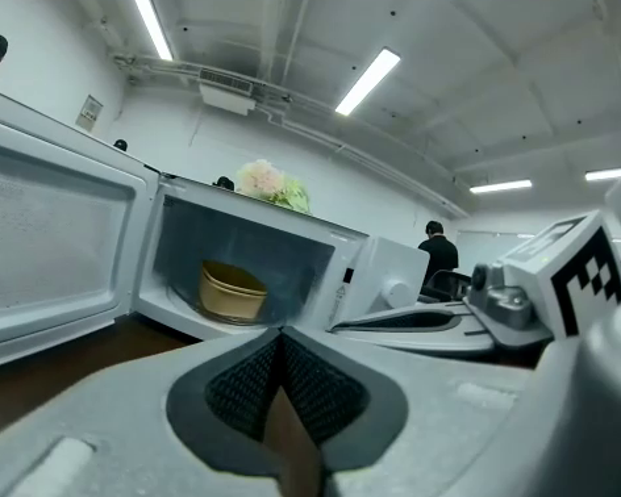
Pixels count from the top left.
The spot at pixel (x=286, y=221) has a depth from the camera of 28 cm.
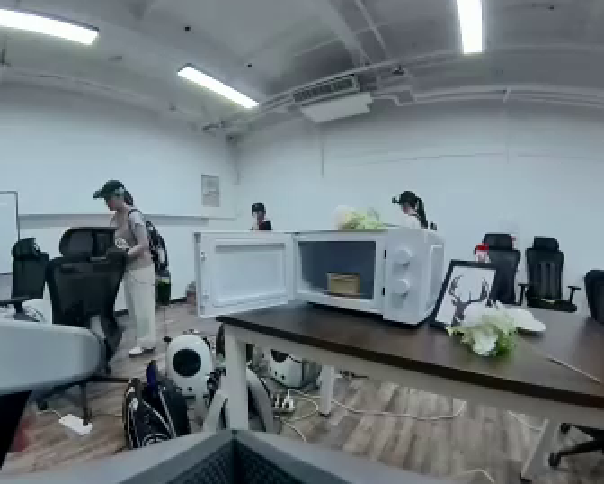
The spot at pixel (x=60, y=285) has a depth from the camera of 101 cm.
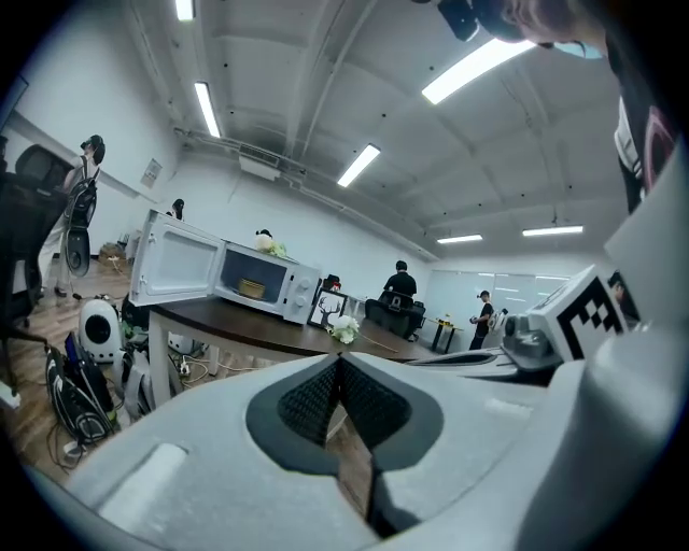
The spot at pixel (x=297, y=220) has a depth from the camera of 383 cm.
